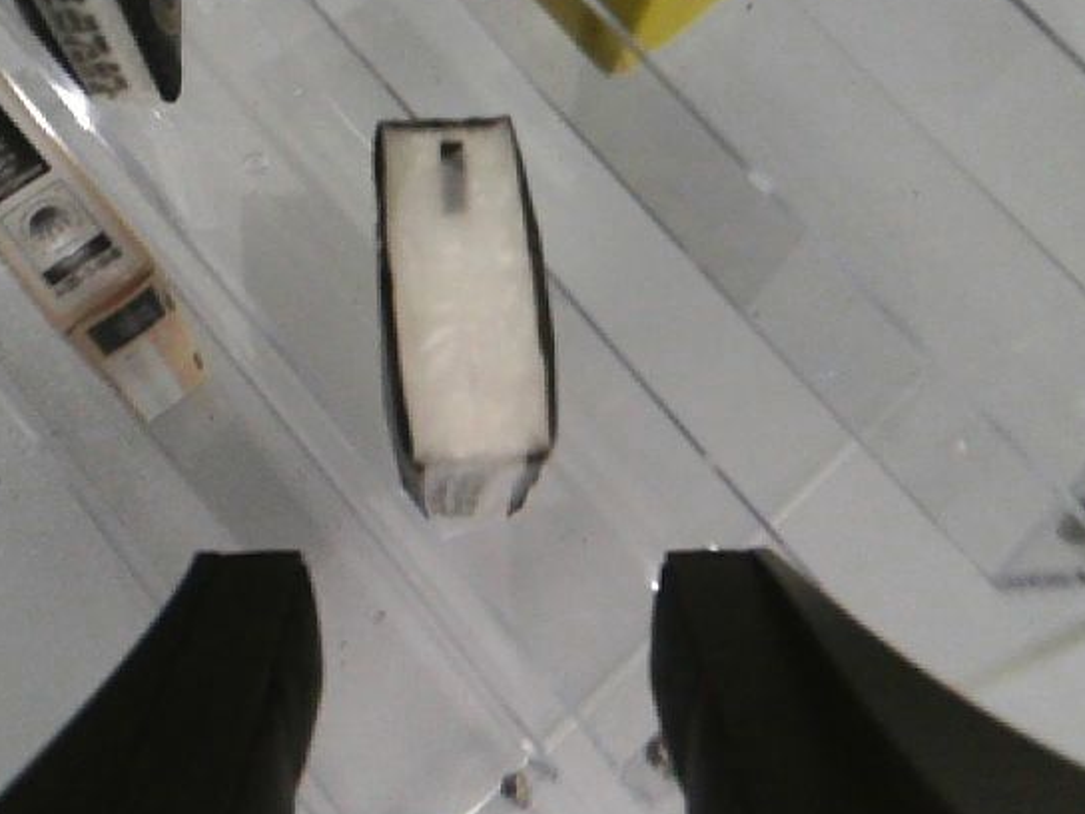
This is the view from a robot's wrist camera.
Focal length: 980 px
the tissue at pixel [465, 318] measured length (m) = 0.067
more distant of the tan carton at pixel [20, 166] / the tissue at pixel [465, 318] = tan carton
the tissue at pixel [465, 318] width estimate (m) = 0.026
